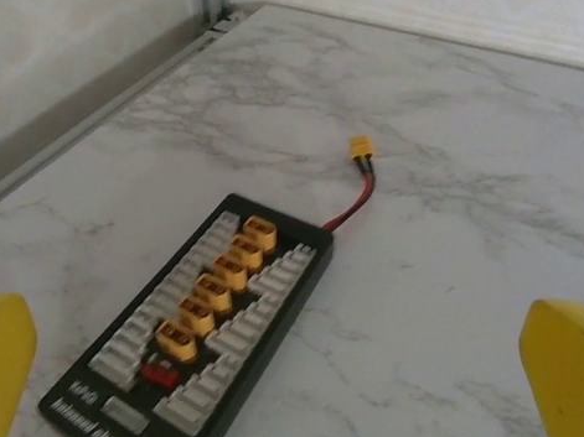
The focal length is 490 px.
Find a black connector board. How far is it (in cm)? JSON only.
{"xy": [139, 420], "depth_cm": 18.7}
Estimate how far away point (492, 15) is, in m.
0.436
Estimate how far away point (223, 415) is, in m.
0.191
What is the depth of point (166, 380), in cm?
19.9
